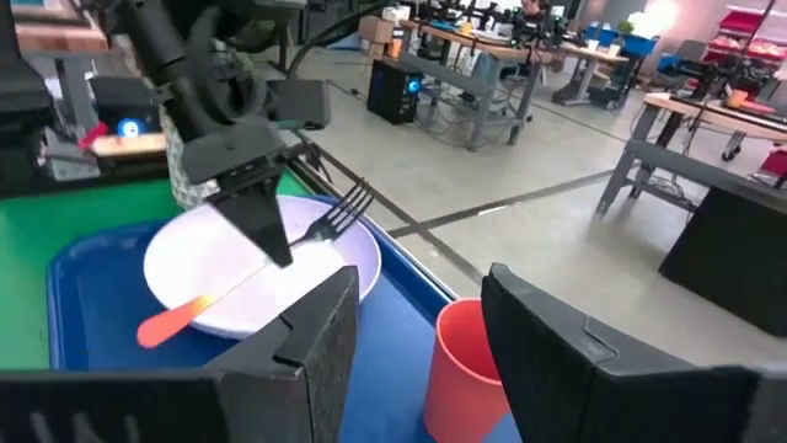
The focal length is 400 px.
wrist cam up-down from the gripper axis to the tray at pixel (102, 300): Down: 15 cm
the tray at pixel (102, 300) approach depth from the fingertips: 24 cm
the tray at pixel (102, 300) side-to-side offset from the gripper axis: Left: 29 cm
